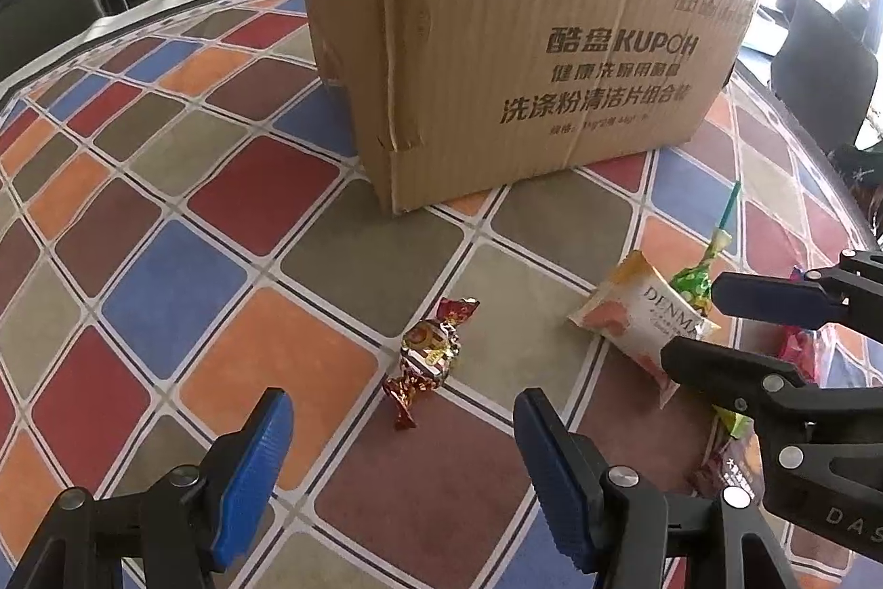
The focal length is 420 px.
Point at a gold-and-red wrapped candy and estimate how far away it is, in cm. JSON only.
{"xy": [427, 356], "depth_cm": 15.1}
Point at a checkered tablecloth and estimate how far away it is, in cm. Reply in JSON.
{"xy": [150, 206], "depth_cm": 21.2}
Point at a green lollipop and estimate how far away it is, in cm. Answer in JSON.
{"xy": [696, 281], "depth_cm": 15.9}
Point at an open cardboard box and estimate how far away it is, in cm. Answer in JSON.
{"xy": [510, 30], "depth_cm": 12.2}
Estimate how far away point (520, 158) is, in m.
0.190
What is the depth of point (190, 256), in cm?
19.4
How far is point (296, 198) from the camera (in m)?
0.211
